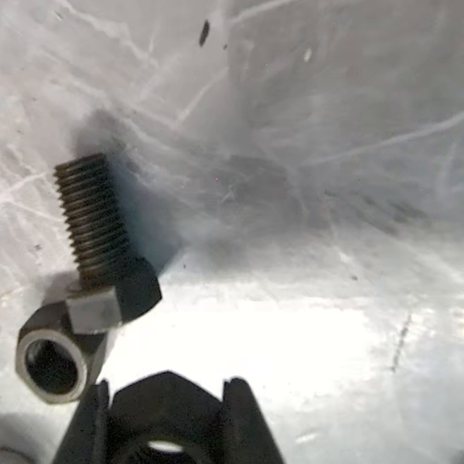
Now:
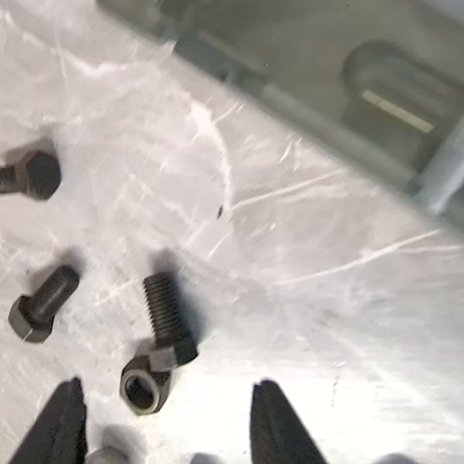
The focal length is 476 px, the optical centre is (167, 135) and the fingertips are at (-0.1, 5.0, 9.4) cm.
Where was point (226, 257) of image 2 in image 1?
[214, 119]
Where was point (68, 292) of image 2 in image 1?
out of view
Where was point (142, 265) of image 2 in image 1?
[53, 145]
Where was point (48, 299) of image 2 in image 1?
out of view
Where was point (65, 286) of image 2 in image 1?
out of view
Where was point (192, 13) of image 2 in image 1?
out of view
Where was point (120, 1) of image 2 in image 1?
out of view
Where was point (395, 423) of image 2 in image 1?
out of view
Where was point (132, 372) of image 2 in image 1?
[39, 334]
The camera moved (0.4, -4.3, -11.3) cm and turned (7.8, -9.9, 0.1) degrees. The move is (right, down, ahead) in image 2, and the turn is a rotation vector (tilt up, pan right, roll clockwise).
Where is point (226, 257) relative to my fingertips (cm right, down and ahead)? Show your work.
Same point in image 1: (214, 119)
Lens distortion: small
Corrected for the turn = (214, 119) rotated by (-7.8, 9.9, -0.1) degrees = (300, 185)
Shift in x = 300 − 226 = 74 px
Pixels from centre = 300 − 167 = 133 px
Depth = (focal length × move right − pixels from centre × move ahead) ÷ shift = (476 × 0.4 − 133 × (-11.3)) ÷ 74 = (190.4 − (-1502.9)) ÷ 74 = 1693.3 ÷ 74 = 22.9 cm
Right of the camera ≈ 2.8 cm
Down from the camera ≈ 5.4 cm
From the fingertips = (right, down, depth) − fingertips = (2.8, 5.4, 22.9) − (-0.1, 5.0, 9.4) = (2.9, 0.4, 13.5) cm
If I closed now, would that point be between the fingertips? no
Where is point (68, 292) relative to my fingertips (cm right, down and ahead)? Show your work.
Same point in image 1: out of view, so can't triangulate
Depth ≈ 26.0 cm
Right of the camera ≈ -5.4 cm
Down from the camera ≈ 8.0 cm
From the fingertips = (right, down, depth) − fingertips = (-5.4, 8.0, 26.0) − (-0.1, 5.0, 9.4) = (-5.3, 3.0, 16.6) cm
If I closed now, would that point be between the fingertips? no
